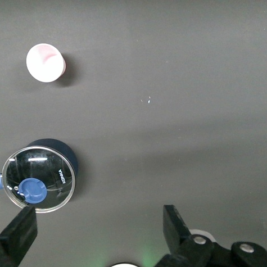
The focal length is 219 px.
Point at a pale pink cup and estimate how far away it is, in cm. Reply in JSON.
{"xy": [44, 61], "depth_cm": 50.8}
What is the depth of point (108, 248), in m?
0.663
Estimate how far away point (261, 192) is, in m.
0.628
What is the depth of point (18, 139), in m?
0.570
